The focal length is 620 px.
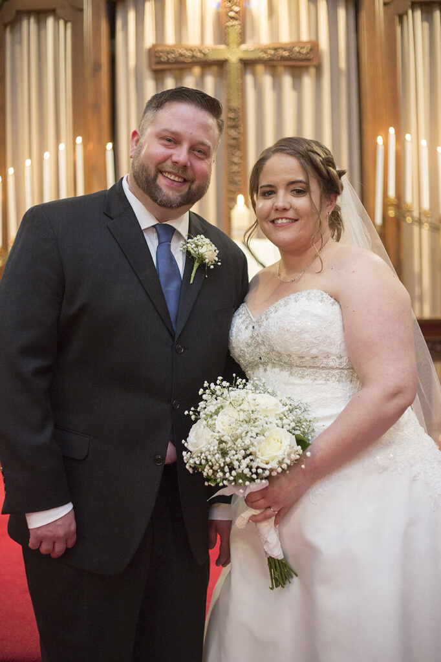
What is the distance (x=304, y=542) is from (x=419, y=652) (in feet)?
1.45

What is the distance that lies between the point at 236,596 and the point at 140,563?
1.08 feet

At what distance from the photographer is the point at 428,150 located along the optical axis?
4.74 meters

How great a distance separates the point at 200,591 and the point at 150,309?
991 mm

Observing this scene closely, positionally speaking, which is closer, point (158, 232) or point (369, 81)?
point (158, 232)

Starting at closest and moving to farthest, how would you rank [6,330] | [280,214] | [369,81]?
[6,330] < [280,214] < [369,81]

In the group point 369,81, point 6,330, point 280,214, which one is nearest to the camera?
point 6,330

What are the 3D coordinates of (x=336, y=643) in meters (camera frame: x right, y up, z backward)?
(0.34, -0.91, -1.79)

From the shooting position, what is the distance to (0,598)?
264 cm

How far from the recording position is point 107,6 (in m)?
4.82

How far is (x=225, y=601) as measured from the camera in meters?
2.02

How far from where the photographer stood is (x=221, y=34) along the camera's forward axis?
4770mm

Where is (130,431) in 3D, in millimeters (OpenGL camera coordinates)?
(-271, -304, -1860)

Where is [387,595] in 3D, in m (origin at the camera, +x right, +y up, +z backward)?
(0.49, -0.77, -1.79)

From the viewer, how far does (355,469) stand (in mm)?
1915

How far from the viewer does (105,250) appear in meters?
1.90

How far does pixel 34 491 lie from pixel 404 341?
1.17 m

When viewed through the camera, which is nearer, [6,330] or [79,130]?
[6,330]

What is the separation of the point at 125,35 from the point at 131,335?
3.76m

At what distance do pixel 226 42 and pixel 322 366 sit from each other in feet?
11.5

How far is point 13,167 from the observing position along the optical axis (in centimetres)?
491

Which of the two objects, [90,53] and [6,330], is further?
[90,53]

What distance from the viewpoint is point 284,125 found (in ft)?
15.7
